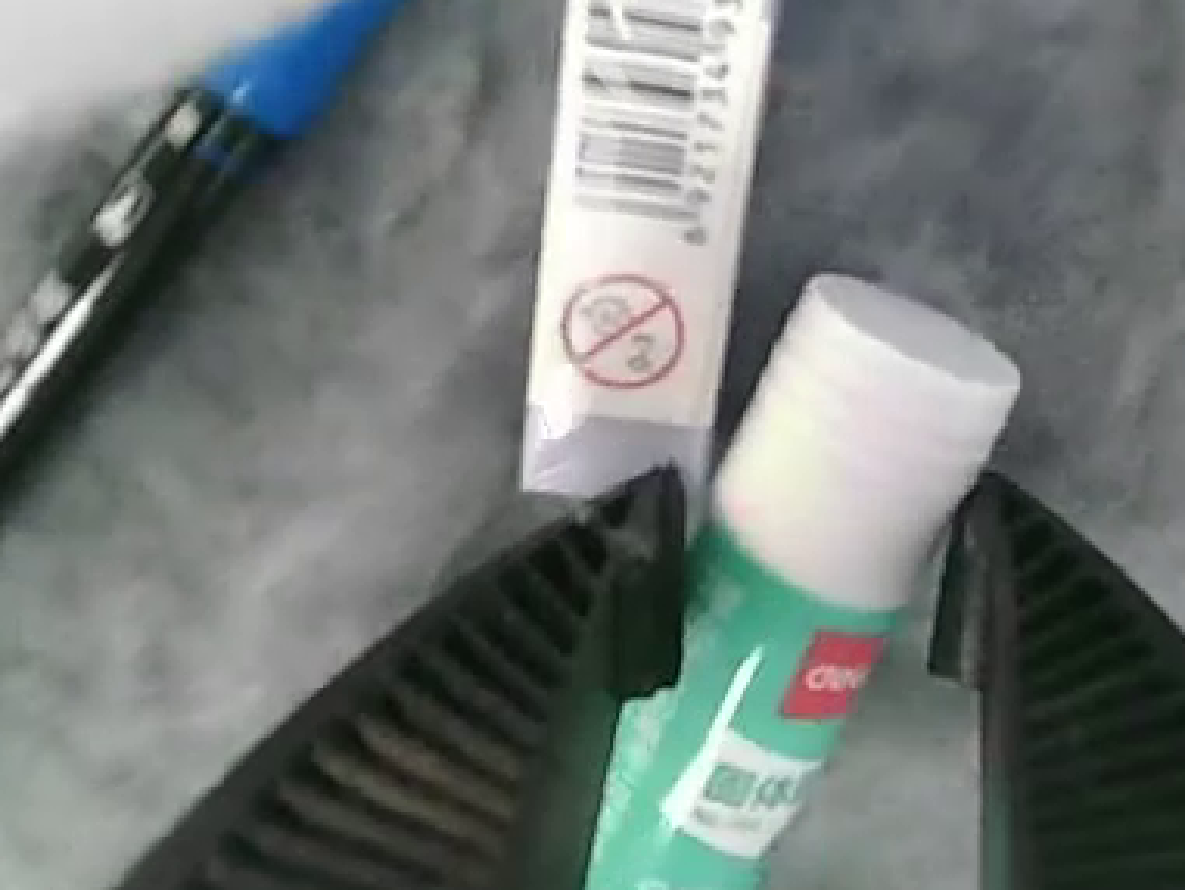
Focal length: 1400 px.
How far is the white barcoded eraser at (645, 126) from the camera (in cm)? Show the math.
True size ≈ 1.9 cm
Edges: (555, 114), (758, 143)
Size in the image = √((758 - 555)² + (143 - 114)²) = 205 px
Depth = focal length · true size / size in the image = 1400 · 1.9 / 205 = 13.0 cm
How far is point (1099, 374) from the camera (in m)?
0.135
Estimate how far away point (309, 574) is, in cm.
15.3
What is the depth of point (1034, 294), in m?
0.134
